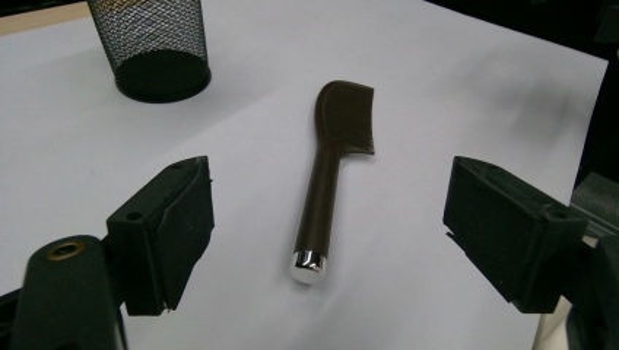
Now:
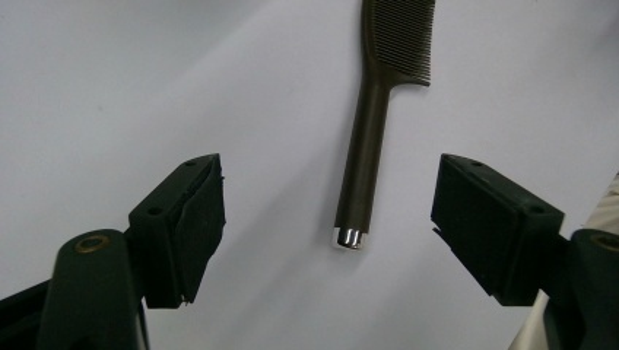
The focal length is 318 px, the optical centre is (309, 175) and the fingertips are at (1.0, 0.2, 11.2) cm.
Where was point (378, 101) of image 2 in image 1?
[331, 159]
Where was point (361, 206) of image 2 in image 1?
[318, 229]
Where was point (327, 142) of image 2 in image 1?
[288, 196]
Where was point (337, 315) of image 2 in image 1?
out of view
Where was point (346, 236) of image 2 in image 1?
[306, 258]
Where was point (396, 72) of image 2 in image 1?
[345, 143]
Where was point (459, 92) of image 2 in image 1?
[402, 161]
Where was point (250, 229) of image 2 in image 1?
[221, 262]
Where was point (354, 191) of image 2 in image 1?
[311, 220]
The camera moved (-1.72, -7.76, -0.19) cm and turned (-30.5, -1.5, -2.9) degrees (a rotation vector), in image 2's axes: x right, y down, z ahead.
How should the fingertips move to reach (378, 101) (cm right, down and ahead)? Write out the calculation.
In image 1: (331, 159)
Lens distortion: small
With the camera's turn undone = (331, 159) rotated by (30.5, 1.5, 2.9) degrees = (351, -33)
Parallax in y = -33 - 101 = -134 px
Pixels from centre = -33 - 175 = -208 px
Depth = (focal length * move down - pixels from centre * move ahead) / parallax = (318 * (-7.76) - (-208) * (-0.19)) / (-134) = (-2467.68 - 39.52) / (-134) = -2507.2 / (-134) = 18.7 cm
Right of the camera = (x - centre x) * depth / focal length = (378 - 309) * 18.7 / 318 = 4.1 cm
Down from the camera = (y - centre y) * depth / focal length = (101 - 175) * 18.7 / 318 = -4.4 cm
From the fingertips = (right, down, depth) - fingertips = (4.1, -4.4, 18.7) - (1.0, 0.2, 11.2) = (3.1, -4.6, 7.5) cm
Between the fingers? no
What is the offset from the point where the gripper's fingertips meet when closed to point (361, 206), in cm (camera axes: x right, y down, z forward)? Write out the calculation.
In image 1: (318, 229)
Lens distortion: small
With the camera's turn undone = (318, 229) rotated by (30.5, 1.5, 2.9) degrees = (329, 54)
Parallax in y = 54 - 206 = -152 px
Pixels from centre = 54 - 175 = -121 px
Depth = (focal length * move down - pixels from centre * move ahead) / parallax = (318 * (-7.76) - (-121) * (-0.19)) / (-152) = (-2467.68 - 22.99) / (-152) = -2490.67 / (-152) = 16.4 cm
Right of the camera = (x - centre x) * depth / focal length = (361 - 309) * 16.4 / 318 = 2.7 cm
Down from the camera = (y - centre y) * depth / focal length = (206 - 175) * 16.4 / 318 = 1.6 cm
From the fingertips = (right, down, depth) - fingertips = (2.7, 1.6, 16.4) - (1.0, 0.2, 11.2) = (1.7, 1.4, 5.2) cm
Between the fingers? no
